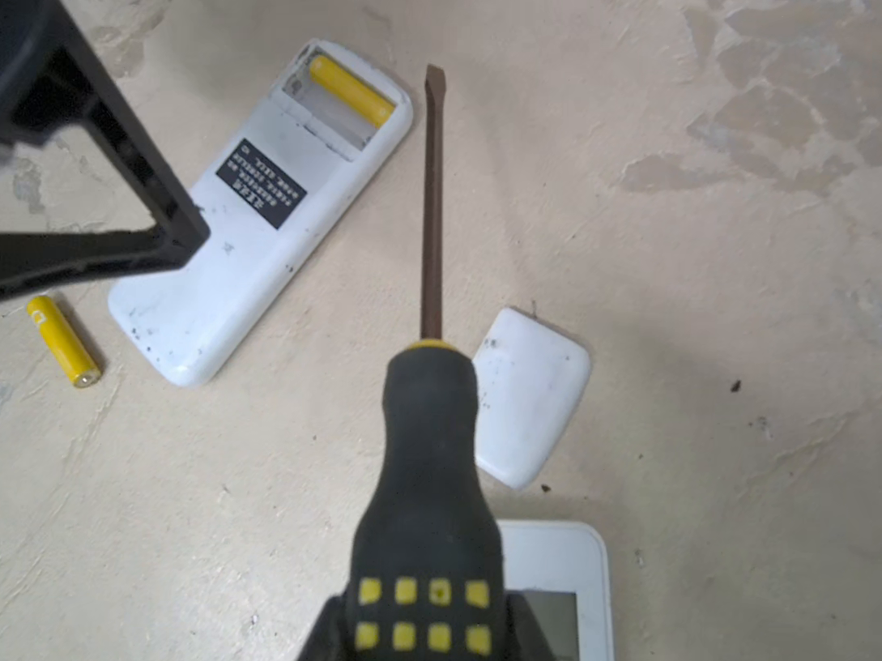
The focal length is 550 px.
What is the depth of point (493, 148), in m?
0.207
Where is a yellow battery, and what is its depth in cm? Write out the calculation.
Pixel: (331, 75)
Endpoints: (311, 61), (388, 118)
Size in pixels = sqrt((388 - 311)^2 + (118 - 61)^2) = 96 px
Actual size: about 3.9 cm
Distance = focal length * actual size / size in pixels = 550 * 3.9 / 96 = 22.3 cm
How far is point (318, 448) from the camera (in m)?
0.196
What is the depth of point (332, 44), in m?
0.215
